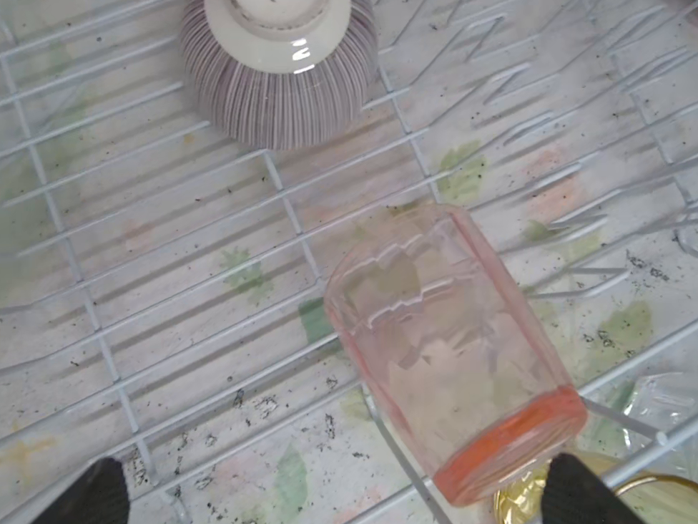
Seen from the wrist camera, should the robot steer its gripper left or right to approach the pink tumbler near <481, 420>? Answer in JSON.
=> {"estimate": "right"}
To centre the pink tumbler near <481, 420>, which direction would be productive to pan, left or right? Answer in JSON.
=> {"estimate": "right"}
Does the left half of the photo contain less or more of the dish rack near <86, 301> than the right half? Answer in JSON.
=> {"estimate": "more"}
